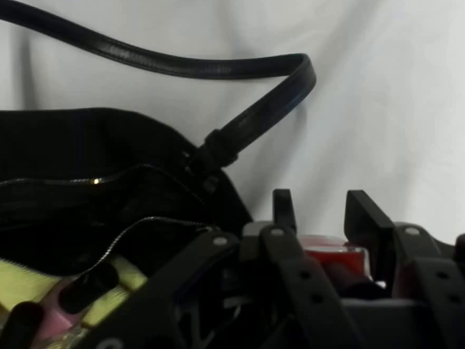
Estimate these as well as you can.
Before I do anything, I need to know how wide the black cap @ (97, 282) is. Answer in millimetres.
17 millimetres wide.
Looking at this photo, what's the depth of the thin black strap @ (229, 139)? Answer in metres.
Estimated at 0.194 metres.
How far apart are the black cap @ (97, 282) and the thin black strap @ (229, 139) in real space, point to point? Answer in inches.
Somewhere around 4.8 inches.
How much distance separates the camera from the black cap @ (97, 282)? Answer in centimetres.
Maybe 23.1 centimetres.
